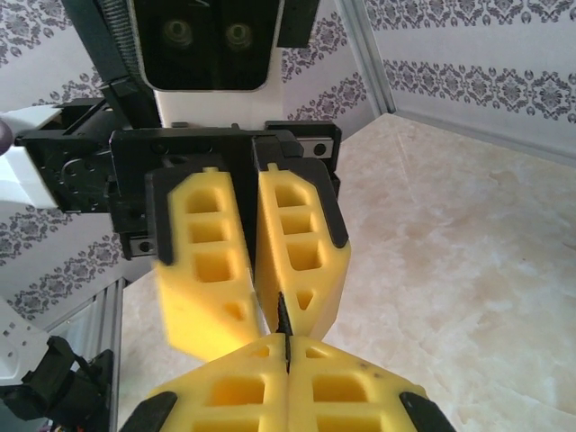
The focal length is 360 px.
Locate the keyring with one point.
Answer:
[283,317]

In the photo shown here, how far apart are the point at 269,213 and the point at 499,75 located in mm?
566

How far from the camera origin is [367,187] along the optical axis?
631 millimetres

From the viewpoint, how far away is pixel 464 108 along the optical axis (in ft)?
2.071

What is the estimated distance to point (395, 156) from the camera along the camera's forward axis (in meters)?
0.665

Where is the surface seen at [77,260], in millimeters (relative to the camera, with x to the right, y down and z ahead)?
(-445, 86, 743)

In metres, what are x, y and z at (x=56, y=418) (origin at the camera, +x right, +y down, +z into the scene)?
(-0.313, 0.269, 0.473)

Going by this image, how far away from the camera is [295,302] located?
0.326ft

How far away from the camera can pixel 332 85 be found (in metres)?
0.791

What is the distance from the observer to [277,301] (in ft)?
0.352

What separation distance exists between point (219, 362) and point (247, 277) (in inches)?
1.16

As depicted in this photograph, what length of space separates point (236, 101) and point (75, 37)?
1.961 ft

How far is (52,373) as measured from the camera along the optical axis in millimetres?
463

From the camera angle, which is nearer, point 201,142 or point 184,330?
point 184,330

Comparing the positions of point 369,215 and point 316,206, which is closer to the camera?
point 316,206

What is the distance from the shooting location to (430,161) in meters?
0.606

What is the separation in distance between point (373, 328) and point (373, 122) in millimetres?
524

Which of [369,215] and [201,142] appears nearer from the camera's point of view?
[201,142]
